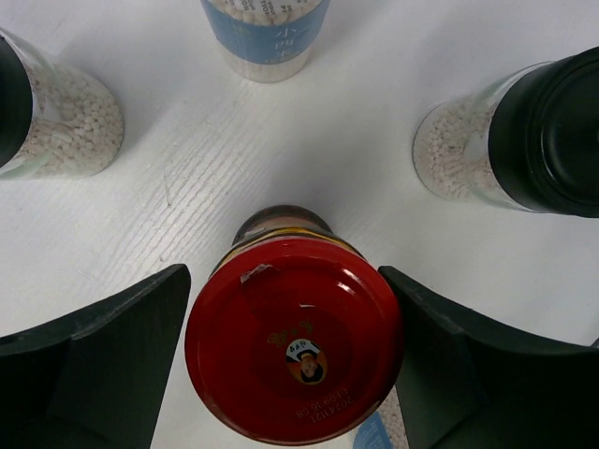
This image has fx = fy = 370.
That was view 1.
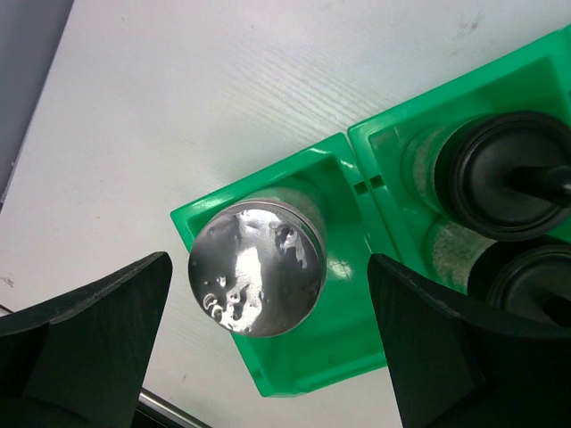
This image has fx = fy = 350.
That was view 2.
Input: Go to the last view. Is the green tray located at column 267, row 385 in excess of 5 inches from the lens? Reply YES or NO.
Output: YES
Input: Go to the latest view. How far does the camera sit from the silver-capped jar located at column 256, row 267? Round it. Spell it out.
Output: six inches
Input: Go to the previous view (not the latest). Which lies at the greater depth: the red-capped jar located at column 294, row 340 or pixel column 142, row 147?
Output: pixel column 142, row 147
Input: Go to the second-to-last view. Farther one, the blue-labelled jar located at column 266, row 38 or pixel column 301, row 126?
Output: pixel column 301, row 126
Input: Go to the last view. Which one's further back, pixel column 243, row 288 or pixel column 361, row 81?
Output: pixel column 361, row 81
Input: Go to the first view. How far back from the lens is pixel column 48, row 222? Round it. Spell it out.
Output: nine inches
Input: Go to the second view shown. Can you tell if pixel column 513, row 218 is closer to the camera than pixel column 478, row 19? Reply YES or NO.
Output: YES
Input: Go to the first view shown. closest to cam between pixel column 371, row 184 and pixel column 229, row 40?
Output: pixel column 229, row 40
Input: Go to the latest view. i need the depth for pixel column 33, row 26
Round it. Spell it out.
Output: twelve inches
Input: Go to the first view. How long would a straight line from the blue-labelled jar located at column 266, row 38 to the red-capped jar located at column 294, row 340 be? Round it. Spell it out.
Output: five inches
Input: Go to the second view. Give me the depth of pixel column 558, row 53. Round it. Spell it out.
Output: seven inches
